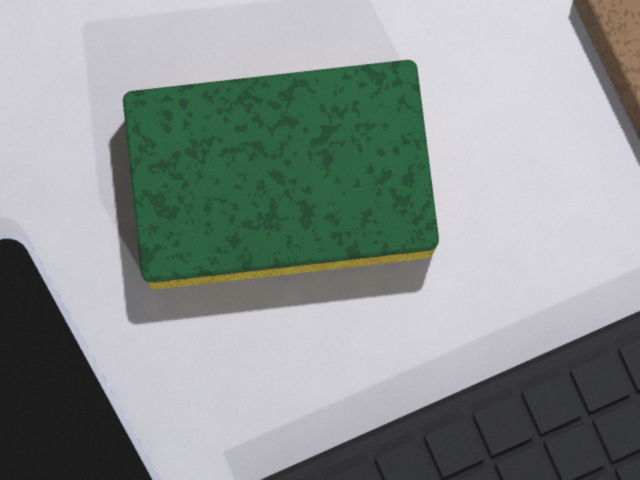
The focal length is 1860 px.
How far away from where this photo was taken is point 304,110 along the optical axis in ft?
2.161

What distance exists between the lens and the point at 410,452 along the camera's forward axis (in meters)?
0.655

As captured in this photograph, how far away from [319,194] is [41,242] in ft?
0.351

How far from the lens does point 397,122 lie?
0.658 metres

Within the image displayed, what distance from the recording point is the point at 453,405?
25.99 inches

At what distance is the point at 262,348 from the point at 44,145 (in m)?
0.110

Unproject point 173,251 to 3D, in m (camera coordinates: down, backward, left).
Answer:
(0.004, -0.652, 0.051)

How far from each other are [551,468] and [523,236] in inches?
3.40

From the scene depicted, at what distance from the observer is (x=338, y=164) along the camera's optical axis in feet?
2.152

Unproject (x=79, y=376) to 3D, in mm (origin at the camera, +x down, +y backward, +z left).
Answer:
(49, -667, 86)

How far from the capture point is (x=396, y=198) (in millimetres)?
654

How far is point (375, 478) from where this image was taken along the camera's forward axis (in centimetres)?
65.4

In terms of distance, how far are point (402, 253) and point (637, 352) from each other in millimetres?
91

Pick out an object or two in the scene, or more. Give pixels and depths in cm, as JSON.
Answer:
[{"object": "sponge", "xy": [280, 174], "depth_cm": 65.5}]

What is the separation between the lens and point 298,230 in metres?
0.653
